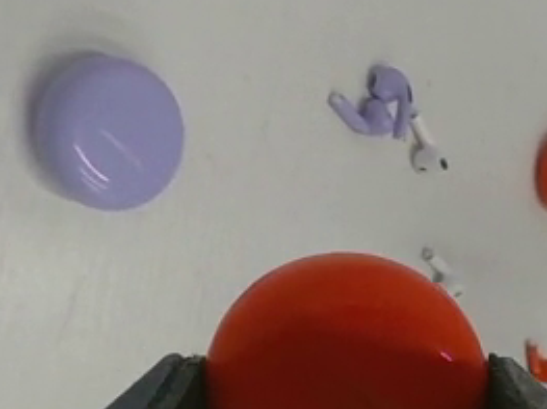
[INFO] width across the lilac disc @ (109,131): 1.9 inches.
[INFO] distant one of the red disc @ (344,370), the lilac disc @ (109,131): The lilac disc.
